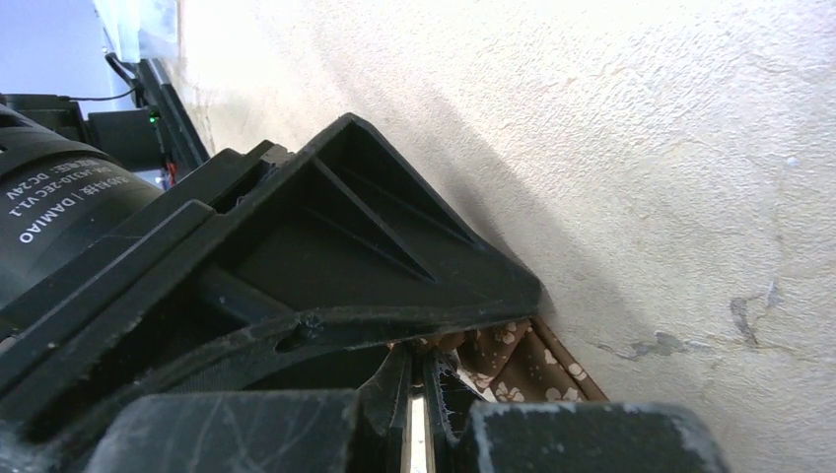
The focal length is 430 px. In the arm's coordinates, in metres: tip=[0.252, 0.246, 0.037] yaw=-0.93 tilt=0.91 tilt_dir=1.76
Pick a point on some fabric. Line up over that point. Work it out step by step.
Fabric: pixel (518, 364)
Going straight down, the gripper lands at: (479, 316)
Offset right in the picture ≈ 0.024 m
Offset up in the picture ≈ -0.005 m
Picture right, in the arm's axes = (cos(yaw), sin(yaw)) = (cos(-0.93), sin(-0.93)) = (0.598, -0.802)
Picture up, in the arm's axes = (-sin(yaw), cos(yaw)) = (0.802, 0.598)
Move = offset right × picture right + offset up × picture up = 0.024 × (0.598, -0.802) + (-0.005) × (0.802, 0.598) = (0.010, -0.022) m
New position = tip + move = (0.252, 0.246) + (0.010, -0.022) = (0.262, 0.224) m
Distance to move = √(0.010² + (-0.022)²) = 0.024 m
Lined up already (within 0.02 m)? 0.024 ≥ 0.02, so no
